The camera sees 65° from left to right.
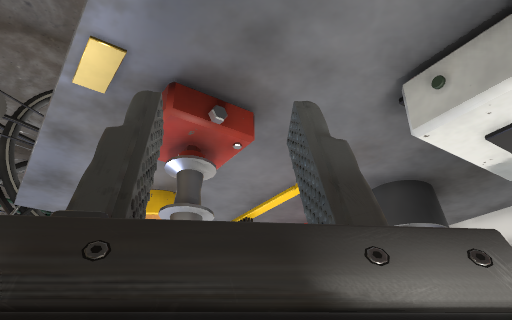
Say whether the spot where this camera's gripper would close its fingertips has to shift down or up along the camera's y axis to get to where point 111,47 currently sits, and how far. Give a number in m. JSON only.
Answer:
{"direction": "up", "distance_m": 0.081}

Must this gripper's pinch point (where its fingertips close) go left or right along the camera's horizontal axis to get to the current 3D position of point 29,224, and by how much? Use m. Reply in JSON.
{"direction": "left", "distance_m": 0.029}

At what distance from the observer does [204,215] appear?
0.387 meters

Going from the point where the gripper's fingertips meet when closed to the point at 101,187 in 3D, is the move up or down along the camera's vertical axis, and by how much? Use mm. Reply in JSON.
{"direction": "down", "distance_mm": 24}

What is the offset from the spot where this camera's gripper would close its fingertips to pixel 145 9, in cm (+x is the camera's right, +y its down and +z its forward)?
(-7.6, -10.2, 15.4)

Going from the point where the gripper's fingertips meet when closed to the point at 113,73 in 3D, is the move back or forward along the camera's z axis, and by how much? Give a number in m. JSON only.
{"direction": "forward", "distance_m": 0.215}

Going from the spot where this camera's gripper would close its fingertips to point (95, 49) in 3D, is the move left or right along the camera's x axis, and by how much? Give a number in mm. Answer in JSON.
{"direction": "left", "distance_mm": 129}

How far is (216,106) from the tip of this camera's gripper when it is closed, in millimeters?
233

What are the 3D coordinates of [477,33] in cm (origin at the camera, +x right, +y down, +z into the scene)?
(18.7, -10.7, 33.9)

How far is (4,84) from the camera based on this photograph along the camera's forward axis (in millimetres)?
1762

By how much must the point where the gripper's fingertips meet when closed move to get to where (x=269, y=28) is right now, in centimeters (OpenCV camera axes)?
(2.3, -9.3, 17.1)

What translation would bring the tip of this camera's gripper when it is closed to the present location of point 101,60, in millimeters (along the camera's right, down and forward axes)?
(-128, -73, 199)

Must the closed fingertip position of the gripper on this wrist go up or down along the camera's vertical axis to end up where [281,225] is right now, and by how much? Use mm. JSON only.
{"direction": "down", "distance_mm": 30}

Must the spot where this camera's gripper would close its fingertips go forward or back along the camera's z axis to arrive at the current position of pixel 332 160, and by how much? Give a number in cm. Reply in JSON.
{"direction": "back", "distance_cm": 3.9}

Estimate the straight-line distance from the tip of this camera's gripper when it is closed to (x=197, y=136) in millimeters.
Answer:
250

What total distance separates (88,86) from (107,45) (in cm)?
6.6

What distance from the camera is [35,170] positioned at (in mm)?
562

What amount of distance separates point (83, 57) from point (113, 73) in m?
0.029

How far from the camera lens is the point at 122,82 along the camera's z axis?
0.395 meters

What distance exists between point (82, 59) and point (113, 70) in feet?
0.090
